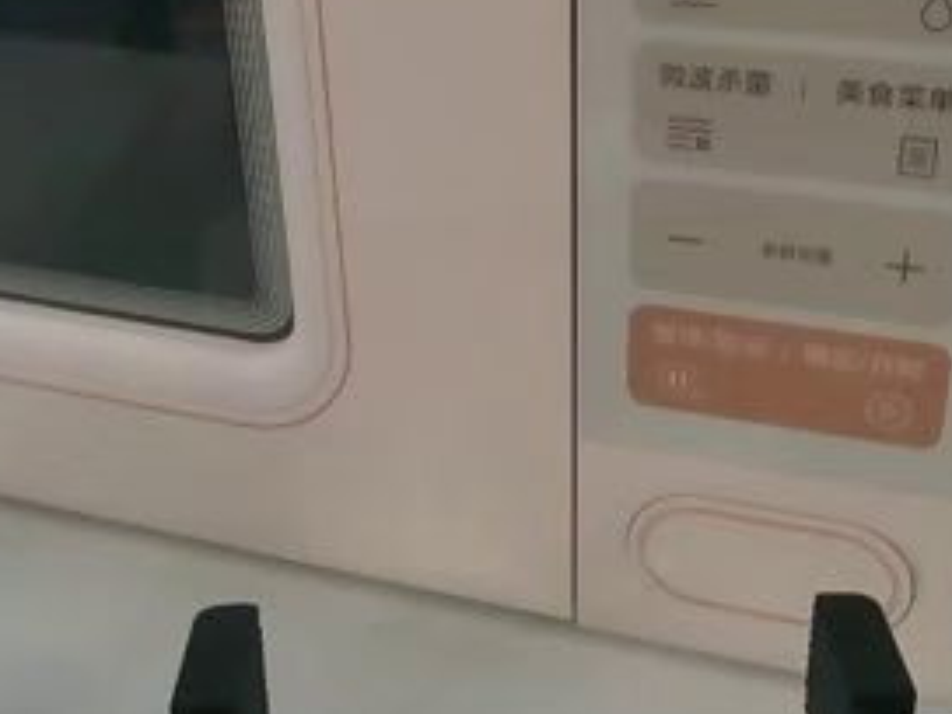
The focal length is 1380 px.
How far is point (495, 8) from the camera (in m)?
0.24
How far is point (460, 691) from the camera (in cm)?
30.8
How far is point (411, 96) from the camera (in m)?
0.26
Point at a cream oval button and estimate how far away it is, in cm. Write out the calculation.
Location: (726, 558)
Edges: (630, 540), (913, 590)
Span in pixels = √((913 - 630)² + (590 - 540)²) = 287 px
Actual span ≈ 5.7 cm
Depth = focal length × actual span / span in pixels = 1380 × 5.7 / 287 = 27.4 cm
